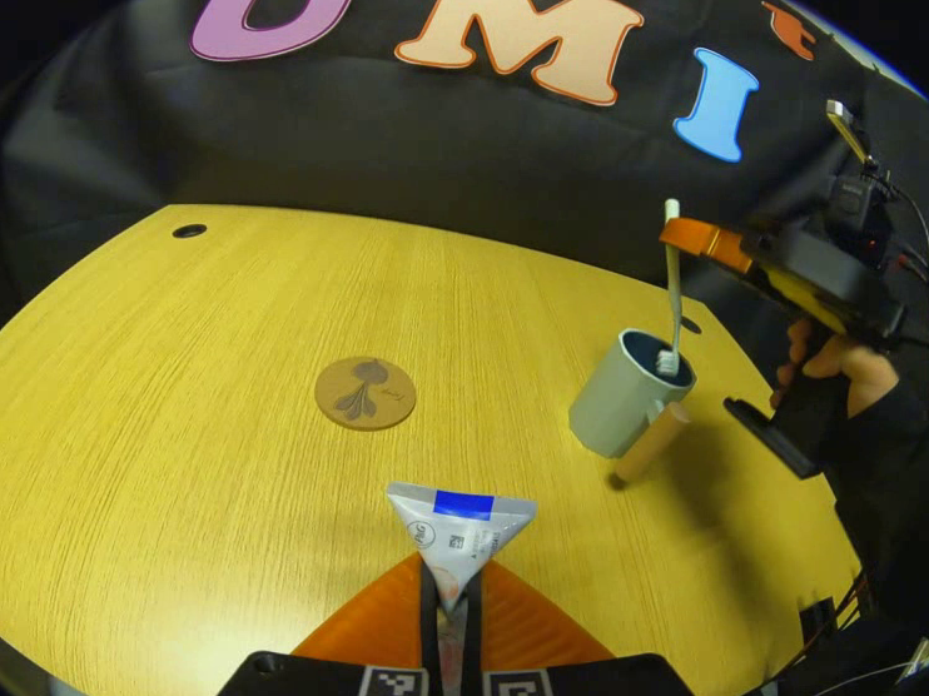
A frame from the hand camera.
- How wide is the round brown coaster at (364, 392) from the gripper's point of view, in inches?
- approx. 3.1 inches
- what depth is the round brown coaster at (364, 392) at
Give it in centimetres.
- approx. 30.2 centimetres
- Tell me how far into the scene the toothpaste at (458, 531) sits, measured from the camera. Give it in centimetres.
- approx. 12.8 centimetres
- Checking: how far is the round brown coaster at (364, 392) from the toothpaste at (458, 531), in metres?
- approx. 0.197 metres
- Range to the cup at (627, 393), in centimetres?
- approx. 27.4 centimetres
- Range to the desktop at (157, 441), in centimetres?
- approx. 22.4 centimetres
